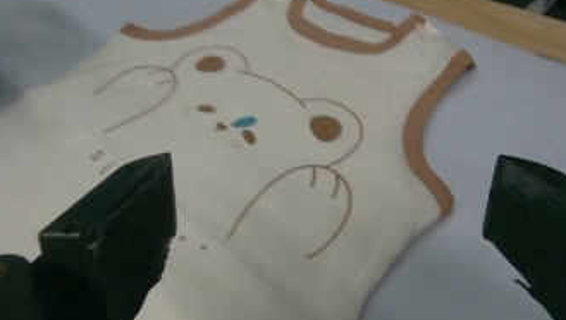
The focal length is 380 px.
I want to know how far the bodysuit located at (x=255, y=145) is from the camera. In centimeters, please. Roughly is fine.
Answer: It's 23 cm away.
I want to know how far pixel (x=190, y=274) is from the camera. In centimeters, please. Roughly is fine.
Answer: It's 18 cm away.
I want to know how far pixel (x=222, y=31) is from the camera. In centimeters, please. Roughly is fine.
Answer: It's 32 cm away.
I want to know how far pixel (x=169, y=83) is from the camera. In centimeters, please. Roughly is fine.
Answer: It's 28 cm away.
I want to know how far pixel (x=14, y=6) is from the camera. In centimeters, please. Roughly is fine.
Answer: It's 37 cm away.
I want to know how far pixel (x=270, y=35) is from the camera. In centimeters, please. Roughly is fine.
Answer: It's 31 cm away.
